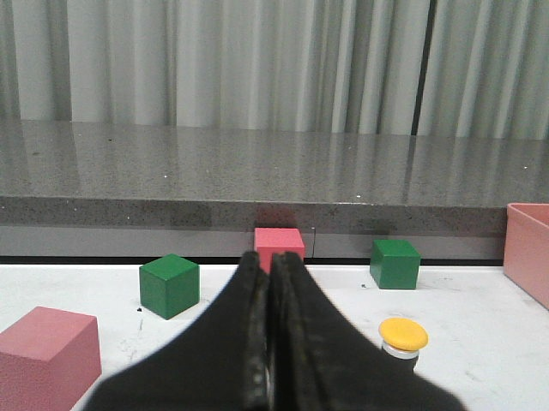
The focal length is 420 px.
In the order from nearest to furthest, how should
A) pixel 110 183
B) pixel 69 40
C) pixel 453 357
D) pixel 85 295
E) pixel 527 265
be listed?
pixel 453 357, pixel 85 295, pixel 527 265, pixel 110 183, pixel 69 40

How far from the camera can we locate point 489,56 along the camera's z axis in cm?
118.7

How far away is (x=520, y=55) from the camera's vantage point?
1.18m

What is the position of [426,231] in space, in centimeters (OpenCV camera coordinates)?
(21.6, 6.5, 60.2)

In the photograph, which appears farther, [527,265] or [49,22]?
[49,22]

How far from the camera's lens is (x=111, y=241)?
1.887 feet

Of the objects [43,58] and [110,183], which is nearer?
[110,183]

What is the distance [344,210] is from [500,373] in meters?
0.26

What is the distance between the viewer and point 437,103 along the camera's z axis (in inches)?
47.90

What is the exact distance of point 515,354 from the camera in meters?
0.43

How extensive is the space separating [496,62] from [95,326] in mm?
1239

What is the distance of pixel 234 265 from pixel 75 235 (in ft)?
0.71

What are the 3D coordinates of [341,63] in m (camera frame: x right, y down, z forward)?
(0.182, -0.335, 1.152)

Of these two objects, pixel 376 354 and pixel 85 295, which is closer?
pixel 376 354

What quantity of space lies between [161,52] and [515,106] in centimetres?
103.2

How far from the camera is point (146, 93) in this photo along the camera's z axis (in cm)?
114.3

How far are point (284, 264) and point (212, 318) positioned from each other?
0.103 feet

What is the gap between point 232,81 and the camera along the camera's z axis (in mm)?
1162

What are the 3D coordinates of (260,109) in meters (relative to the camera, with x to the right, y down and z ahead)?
(-0.041, -0.216, 1.172)

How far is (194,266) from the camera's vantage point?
47.8cm

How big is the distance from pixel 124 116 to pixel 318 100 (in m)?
0.54

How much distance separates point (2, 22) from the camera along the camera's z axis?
1.05 meters

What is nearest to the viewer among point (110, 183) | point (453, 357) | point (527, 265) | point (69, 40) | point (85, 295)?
point (453, 357)
